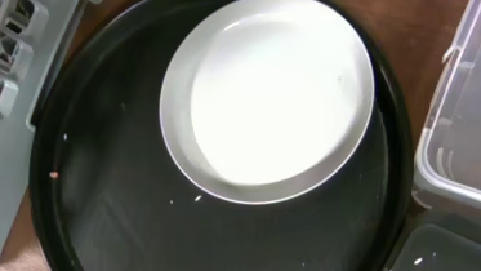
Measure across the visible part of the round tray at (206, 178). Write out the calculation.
True size: about 36.1 cm
Edge pixels: (47, 258), (396, 84)
Apparent size = sqrt((396 - 47)^2 + (258 - 84)^2) = 390 px
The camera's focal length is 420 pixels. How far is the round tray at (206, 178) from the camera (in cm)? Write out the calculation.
Distance from the camera = focal length * true size / apparent size = 420 * 36.1 / 390 = 38.9 cm
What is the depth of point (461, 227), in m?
0.318
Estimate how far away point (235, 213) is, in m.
0.383
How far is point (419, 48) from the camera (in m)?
0.346
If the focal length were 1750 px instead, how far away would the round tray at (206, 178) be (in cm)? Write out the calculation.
Distance from the camera = focal length * true size / apparent size = 1750 * 36.1 / 390 = 162.0 cm
